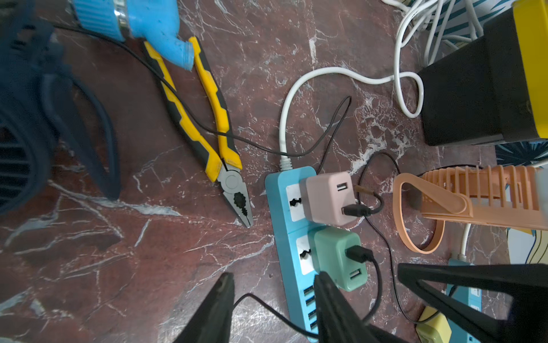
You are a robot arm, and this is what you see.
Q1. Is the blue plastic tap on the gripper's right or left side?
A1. left

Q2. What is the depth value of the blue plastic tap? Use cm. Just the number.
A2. 15

